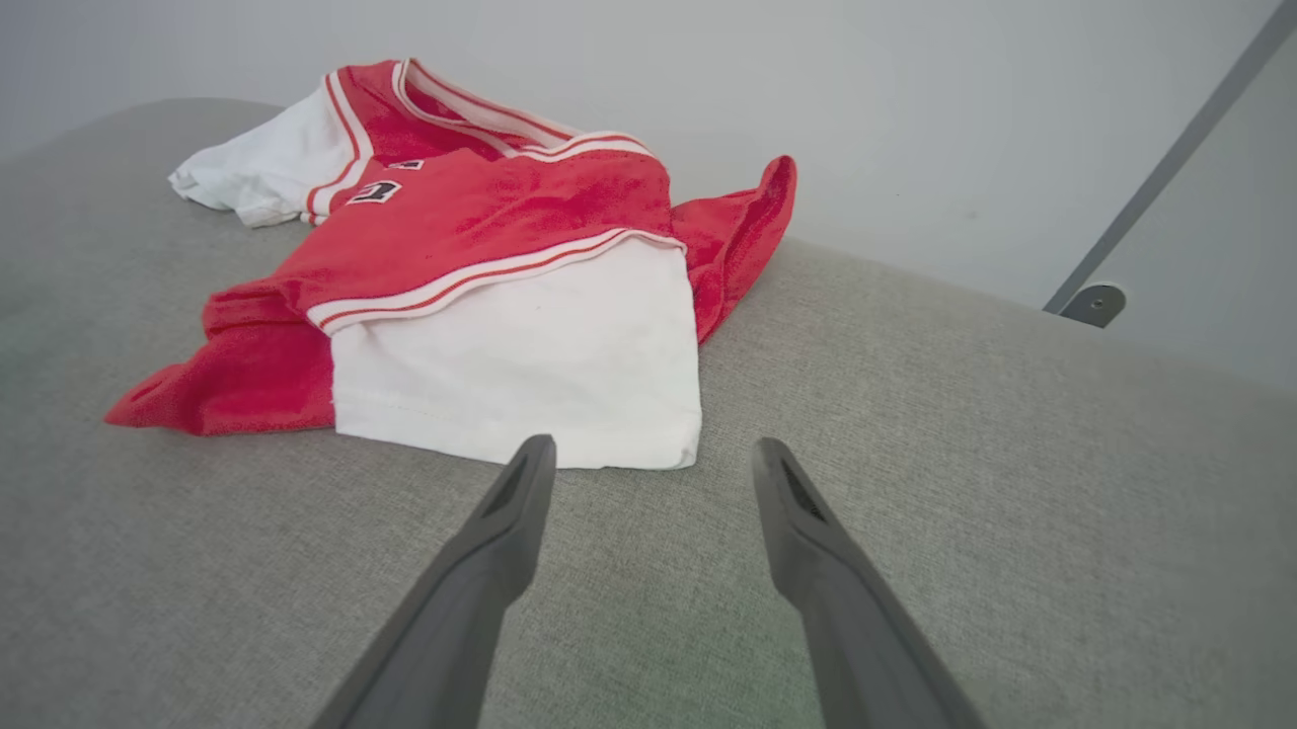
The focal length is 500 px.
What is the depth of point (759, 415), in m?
0.21
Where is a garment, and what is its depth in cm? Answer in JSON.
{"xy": [507, 292], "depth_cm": 21.4}
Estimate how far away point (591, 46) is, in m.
0.46
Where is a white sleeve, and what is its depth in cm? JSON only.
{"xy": [254, 175], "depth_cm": 28.1}
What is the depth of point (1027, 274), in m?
0.45
